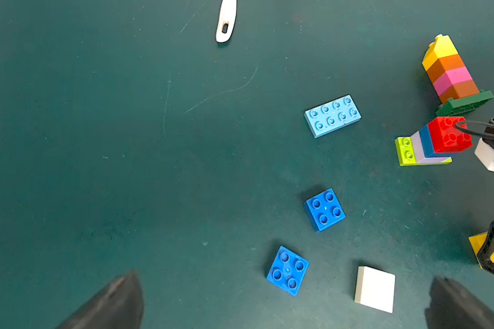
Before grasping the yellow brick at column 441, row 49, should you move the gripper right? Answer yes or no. Yes.
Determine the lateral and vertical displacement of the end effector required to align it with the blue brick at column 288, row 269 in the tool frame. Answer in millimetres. Go 3 millimetres to the right and 161 millimetres down.
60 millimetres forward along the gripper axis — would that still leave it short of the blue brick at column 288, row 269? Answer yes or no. Yes.
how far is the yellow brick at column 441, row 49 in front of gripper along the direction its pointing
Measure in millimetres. Close to 331 millimetres.
